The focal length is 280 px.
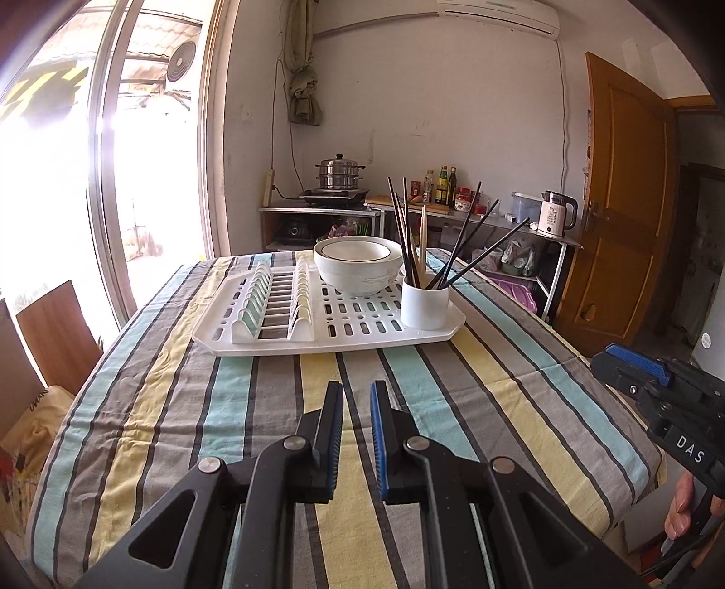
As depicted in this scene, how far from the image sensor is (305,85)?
1346mm

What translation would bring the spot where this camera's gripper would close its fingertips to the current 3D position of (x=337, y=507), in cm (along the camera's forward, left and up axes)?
(4.6, 1.6, -11.1)

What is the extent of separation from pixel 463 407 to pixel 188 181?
64.73 inches

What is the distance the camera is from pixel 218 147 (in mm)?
1110

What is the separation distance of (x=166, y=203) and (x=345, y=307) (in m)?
2.309

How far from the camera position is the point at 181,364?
11.97 inches

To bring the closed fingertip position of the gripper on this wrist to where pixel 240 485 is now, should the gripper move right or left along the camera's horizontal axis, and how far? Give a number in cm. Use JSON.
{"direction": "left", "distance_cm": 3.3}

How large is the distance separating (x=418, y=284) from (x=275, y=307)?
226mm

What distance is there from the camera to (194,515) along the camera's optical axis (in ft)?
0.148

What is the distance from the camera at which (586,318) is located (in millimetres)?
1325

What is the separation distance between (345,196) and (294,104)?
88.8cm

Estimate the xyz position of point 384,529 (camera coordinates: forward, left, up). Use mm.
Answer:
(161, -18, -156)

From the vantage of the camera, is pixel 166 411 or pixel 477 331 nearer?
pixel 166 411

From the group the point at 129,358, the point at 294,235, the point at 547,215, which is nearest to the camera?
the point at 129,358

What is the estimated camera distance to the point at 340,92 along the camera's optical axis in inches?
57.39

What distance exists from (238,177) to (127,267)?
2.493 feet

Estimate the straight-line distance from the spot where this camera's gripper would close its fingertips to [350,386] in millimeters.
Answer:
172

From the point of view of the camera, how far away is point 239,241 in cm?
145.4

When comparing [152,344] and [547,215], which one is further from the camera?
[547,215]

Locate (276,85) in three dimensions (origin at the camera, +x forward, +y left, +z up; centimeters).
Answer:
(121.9, 51.0, 143.3)

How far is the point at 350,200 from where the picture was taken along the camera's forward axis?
1.442m

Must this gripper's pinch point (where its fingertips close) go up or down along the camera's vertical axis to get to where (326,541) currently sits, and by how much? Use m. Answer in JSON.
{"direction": "down", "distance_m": 0.126}

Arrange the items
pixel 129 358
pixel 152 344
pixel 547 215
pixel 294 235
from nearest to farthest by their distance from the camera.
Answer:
1. pixel 129 358
2. pixel 152 344
3. pixel 547 215
4. pixel 294 235

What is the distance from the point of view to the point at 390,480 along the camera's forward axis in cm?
6.8

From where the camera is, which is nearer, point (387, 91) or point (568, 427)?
point (568, 427)

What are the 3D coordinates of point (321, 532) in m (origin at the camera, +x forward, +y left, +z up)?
(0.157, 0.028, -0.157)

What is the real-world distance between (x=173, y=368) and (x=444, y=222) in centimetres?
167.3
